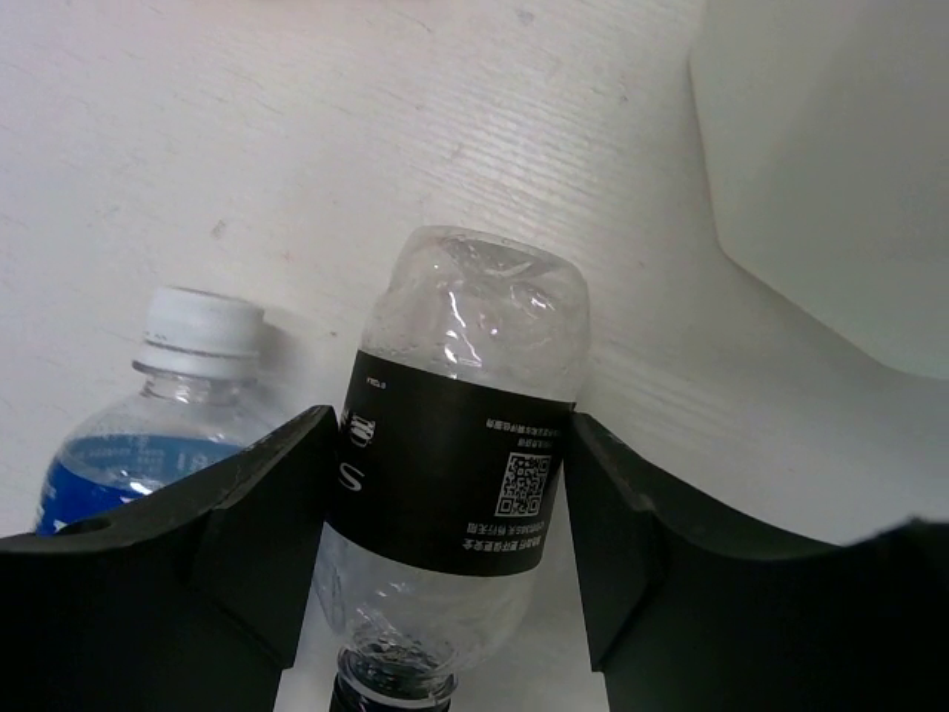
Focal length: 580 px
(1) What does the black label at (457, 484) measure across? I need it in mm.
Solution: 54
